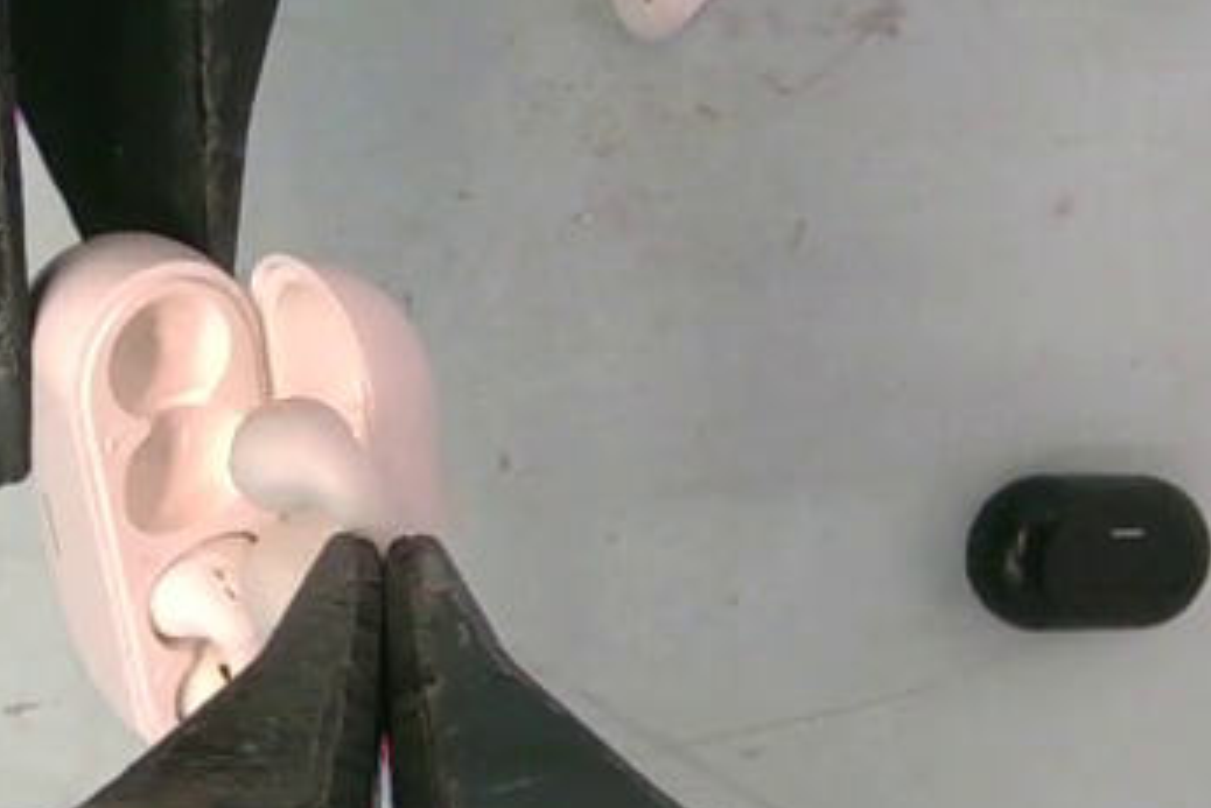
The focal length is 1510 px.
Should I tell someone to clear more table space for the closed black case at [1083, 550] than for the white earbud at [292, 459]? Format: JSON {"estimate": "yes"}
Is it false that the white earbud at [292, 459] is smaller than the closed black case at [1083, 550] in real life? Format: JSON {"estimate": "no"}
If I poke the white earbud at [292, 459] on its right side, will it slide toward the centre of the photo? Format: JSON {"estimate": "no"}
